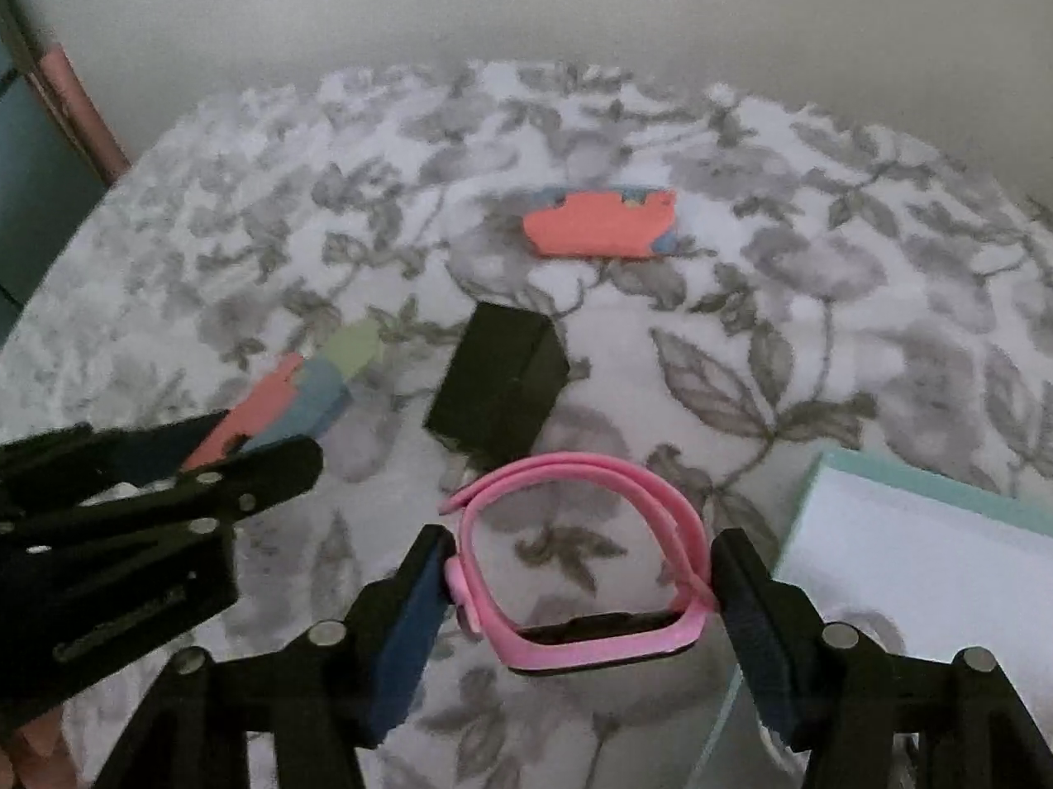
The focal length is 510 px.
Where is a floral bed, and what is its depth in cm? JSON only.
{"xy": [856, 314], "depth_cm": 20.1}
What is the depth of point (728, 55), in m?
0.309
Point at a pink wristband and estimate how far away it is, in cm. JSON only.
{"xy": [581, 563], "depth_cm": 17.2}
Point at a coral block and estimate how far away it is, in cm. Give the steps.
Position in the image: (606, 225)
Edges: (522, 224), (673, 224)
Size in pixels = 673 - 522 = 151 px
True size ≈ 6.9 cm
Distance from the camera = focal length · true size / size in pixels = 510 · 6.9 / 151 = 23.3 cm
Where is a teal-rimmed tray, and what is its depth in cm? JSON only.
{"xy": [1006, 513], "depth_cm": 13.2}
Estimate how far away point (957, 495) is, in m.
0.138
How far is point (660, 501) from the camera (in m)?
0.125
